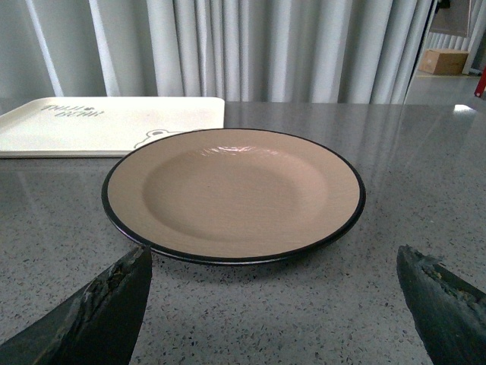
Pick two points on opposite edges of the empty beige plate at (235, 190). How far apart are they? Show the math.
Actual size ≈ 21.2 cm
Edges: (102, 196), (365, 196)
Size in pixels = 365 - 102 = 263 px
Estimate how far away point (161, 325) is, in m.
0.195
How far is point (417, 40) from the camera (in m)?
0.602
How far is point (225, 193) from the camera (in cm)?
30.9
